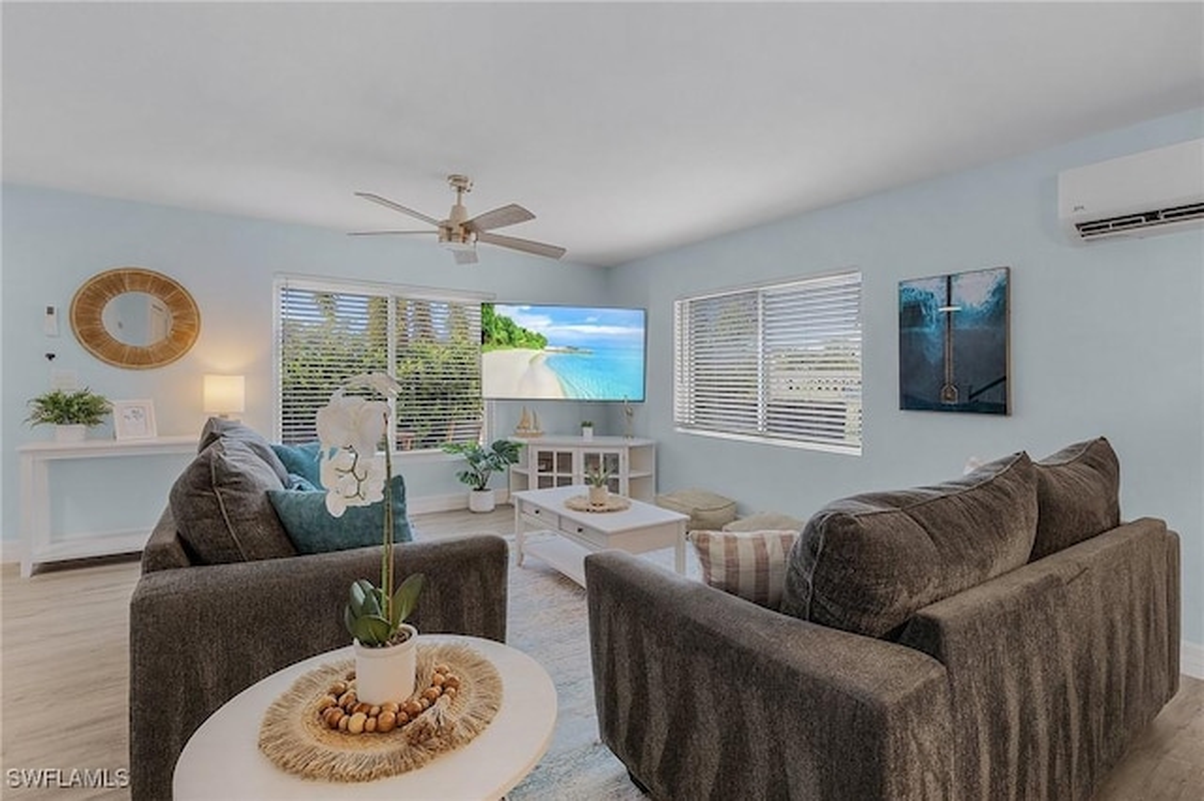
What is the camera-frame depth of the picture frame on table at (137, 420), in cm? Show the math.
Edge pixels: (113, 420), (155, 420)
Actual size across the line of sight: about 27.9 cm
Apparent size = 155 - 113 = 42 px
Focal length: about 570 px
Distance = focal length * actual size / apparent size = 570 * 27.9 / 42 = 378.6 cm
